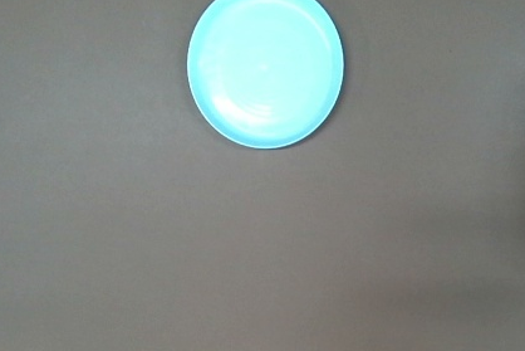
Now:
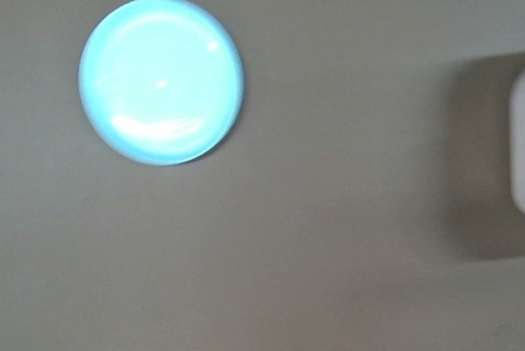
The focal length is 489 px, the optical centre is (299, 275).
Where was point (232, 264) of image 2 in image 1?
[315, 254]
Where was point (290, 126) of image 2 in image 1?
[389, 118]
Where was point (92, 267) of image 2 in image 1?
[177, 244]
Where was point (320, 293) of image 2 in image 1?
[400, 291]
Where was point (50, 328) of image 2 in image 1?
[132, 300]
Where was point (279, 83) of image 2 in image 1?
[382, 74]
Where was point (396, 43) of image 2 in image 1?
[509, 39]
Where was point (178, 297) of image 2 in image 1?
[258, 281]
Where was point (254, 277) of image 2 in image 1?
[335, 268]
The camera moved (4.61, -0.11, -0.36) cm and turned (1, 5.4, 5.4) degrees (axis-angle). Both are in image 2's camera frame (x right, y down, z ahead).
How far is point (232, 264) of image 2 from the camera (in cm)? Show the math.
Same point in image 1: (315, 254)
Lens distortion: small
Corrected for the turn = (315, 254) rotated by (-1, -5.4, -5.4) degrees = (267, 263)
Parallax in x = 267 - 232 = 35 px
Pixels from centre = 267 - 299 = -32 px
Depth = (focal length * move right - pixels from centre * move ahead) / parallax = (489 * 4.61 - (-32) * (-0.36)) / 35 = (2254.29 - 11.52) / 35 = 2242.77 / 35 = 64.1 cm
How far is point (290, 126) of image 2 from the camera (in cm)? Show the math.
Same point in image 1: (389, 118)
Lens distortion: small
Corrected for the turn = (389, 118) rotated by (-1, -5.4, -5.4) degrees = (327, 124)
Parallax in x = 327 - 290 = 37 px
Pixels from centre = 327 - 299 = 28 px
Depth = (focal length * move right - pixels from centre * move ahead) / parallax = (489 * 4.61 - 28 * (-0.36)) / 37 = (2254.29 - (-10.08)) / 37 = 2264.37 / 37 = 61.2 cm
